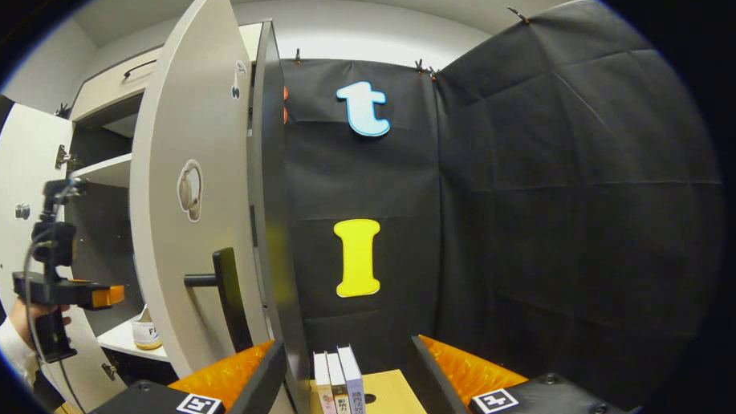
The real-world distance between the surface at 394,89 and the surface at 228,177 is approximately 99.5 cm.
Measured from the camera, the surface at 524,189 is 67.4 cm away.
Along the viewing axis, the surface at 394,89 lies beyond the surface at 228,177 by 77.7 cm.
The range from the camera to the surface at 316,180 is 90.7 cm.
